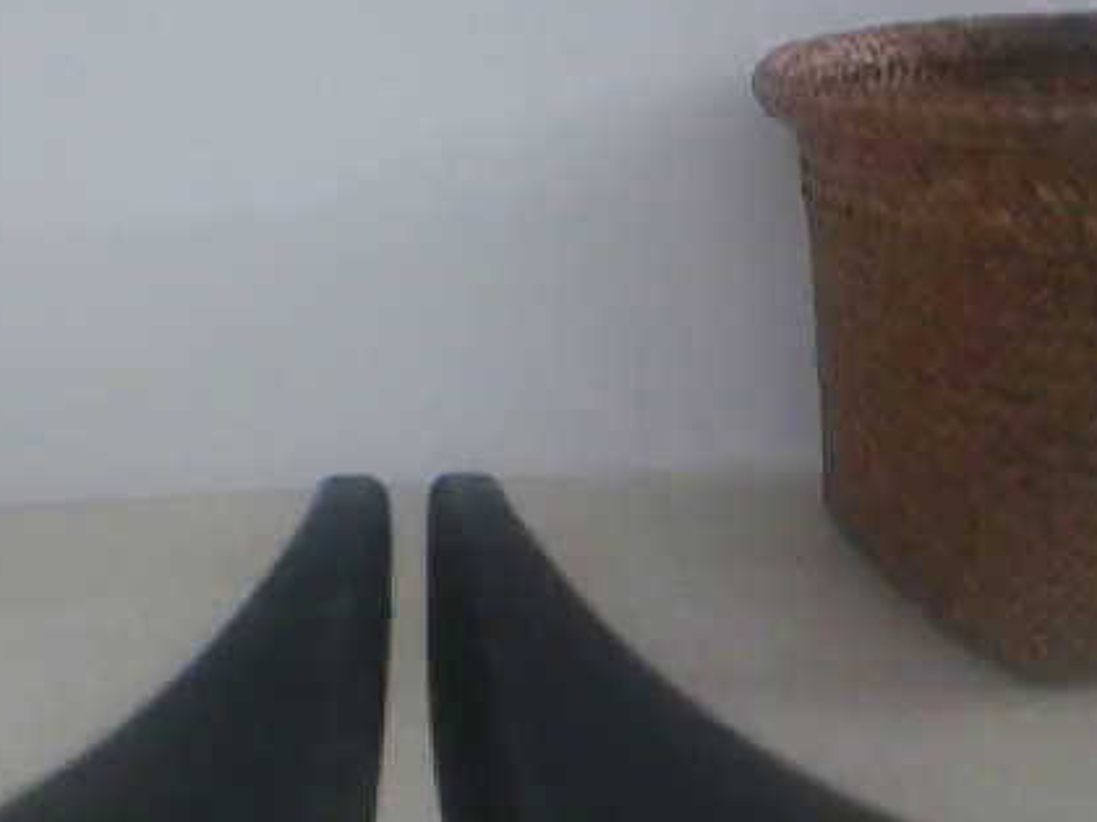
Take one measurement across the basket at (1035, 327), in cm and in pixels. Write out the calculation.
Physical span ≈ 30.3 cm
Edges: (1004, 16), (1004, 664)
Span in pixels = 664 − 16 = 648 px
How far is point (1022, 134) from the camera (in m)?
0.432
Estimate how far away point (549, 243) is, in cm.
66.2
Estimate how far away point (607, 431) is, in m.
0.698
